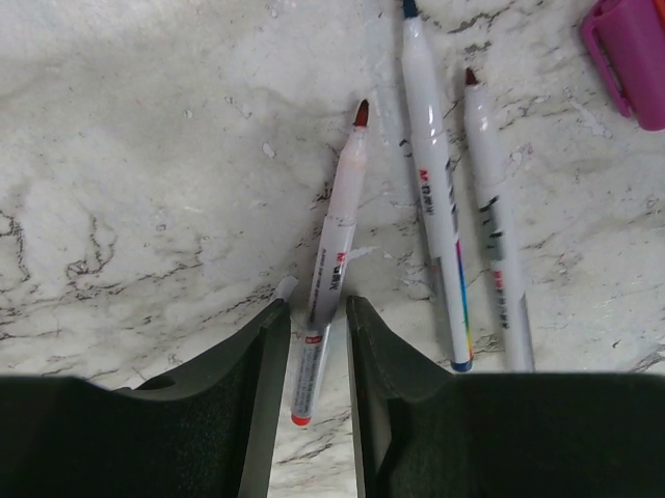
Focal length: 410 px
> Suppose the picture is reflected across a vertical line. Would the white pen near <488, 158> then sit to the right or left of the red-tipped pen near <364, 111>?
Left
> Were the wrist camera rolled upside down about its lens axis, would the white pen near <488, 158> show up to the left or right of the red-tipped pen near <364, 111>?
Left
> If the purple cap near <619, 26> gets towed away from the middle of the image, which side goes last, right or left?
Left
